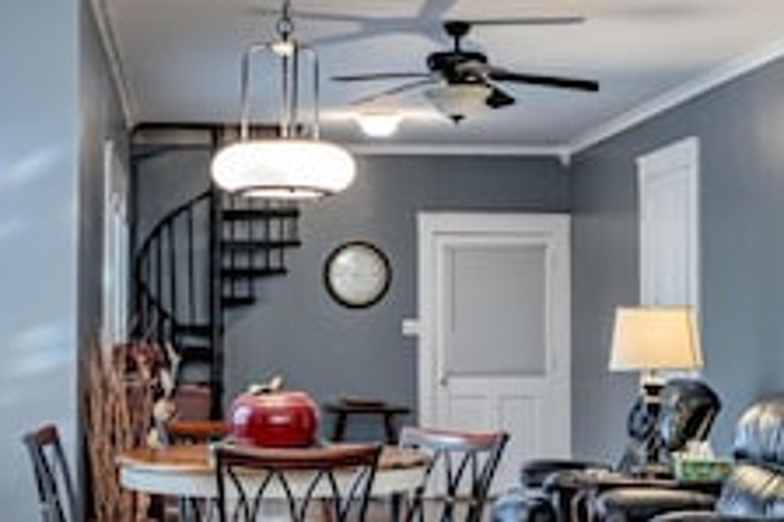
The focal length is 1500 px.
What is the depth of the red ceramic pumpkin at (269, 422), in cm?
409.0
